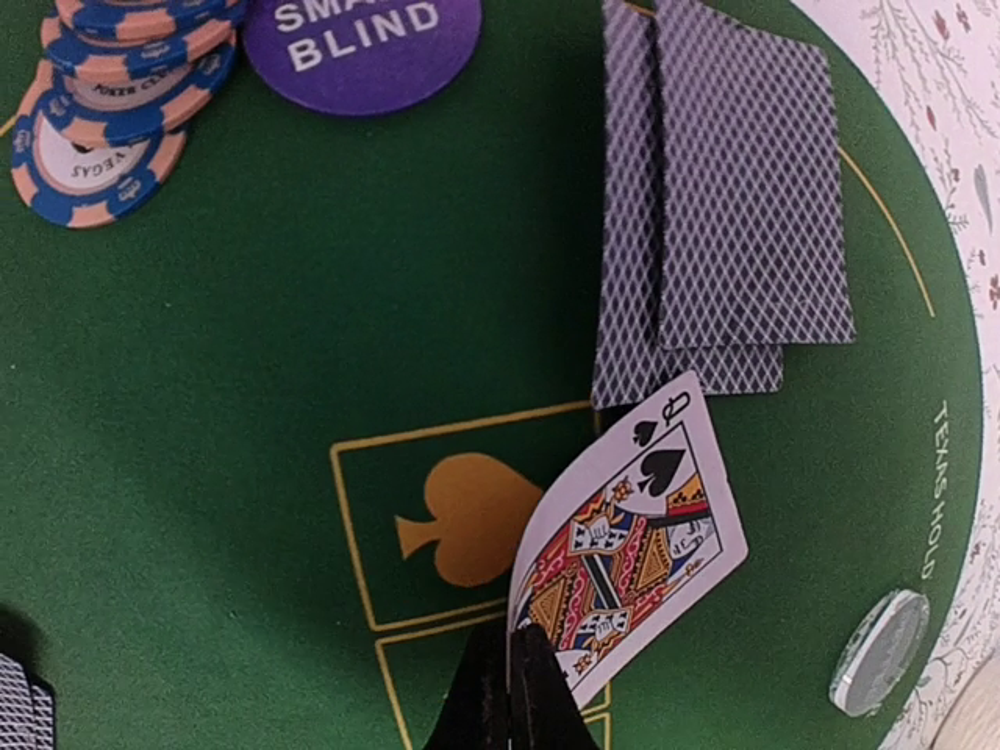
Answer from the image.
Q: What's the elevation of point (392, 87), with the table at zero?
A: 0.0 cm
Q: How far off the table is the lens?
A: 9.7 cm
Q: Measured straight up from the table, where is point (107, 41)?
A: 1.6 cm
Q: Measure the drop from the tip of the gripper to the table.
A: 1.6 cm
